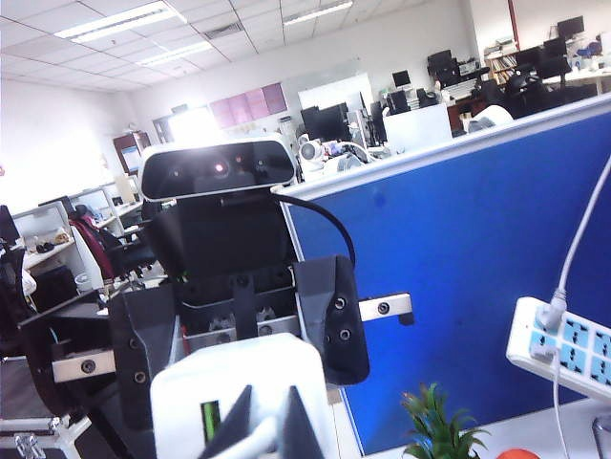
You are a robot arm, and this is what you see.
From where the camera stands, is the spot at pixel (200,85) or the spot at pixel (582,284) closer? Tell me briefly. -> The spot at pixel (582,284) is the nearer one.
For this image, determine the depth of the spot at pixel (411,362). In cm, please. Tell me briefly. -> Looks like 57.5 centimetres.
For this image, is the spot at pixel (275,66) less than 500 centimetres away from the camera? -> No
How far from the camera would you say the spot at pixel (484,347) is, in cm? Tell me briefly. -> Somewhere near 56.7 centimetres.
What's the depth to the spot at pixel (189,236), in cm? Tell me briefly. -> The spot at pixel (189,236) sits about 19.1 centimetres away.
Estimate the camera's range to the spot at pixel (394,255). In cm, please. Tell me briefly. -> Looks like 52.5 centimetres.
